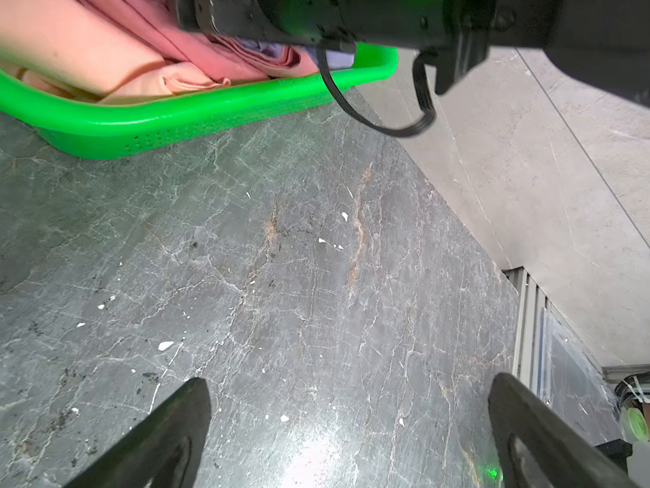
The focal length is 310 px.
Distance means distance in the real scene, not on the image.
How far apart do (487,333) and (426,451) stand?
0.186m

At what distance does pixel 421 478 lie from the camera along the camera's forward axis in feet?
1.002

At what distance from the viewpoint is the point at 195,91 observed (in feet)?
0.688

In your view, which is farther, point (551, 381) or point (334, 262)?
point (551, 381)

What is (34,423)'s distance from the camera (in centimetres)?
19.4

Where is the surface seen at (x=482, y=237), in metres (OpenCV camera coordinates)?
(0.294, -0.013, 0.553)

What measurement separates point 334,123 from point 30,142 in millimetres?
290

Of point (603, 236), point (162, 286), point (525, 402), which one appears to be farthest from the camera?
point (603, 236)

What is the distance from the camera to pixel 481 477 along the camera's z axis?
1.125ft

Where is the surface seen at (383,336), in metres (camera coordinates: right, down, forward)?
(0.065, 0.091, 0.336)

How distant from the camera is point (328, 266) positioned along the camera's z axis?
1.075 ft

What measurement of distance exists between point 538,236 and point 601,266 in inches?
4.10

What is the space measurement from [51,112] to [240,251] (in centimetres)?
15.4

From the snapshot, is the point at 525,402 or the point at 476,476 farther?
the point at 476,476

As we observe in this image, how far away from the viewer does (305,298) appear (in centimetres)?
30.3

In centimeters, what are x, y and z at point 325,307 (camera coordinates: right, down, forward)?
(0.2, 5.7, 31.1)

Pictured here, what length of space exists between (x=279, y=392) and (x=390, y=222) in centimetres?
22.9

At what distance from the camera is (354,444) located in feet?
0.928

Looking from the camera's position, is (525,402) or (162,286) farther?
(162,286)

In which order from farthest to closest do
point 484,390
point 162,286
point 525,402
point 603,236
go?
point 603,236 > point 484,390 > point 162,286 > point 525,402

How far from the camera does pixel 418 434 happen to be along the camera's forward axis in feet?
1.047

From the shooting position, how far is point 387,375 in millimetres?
322

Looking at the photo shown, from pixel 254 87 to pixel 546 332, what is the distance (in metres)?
0.581
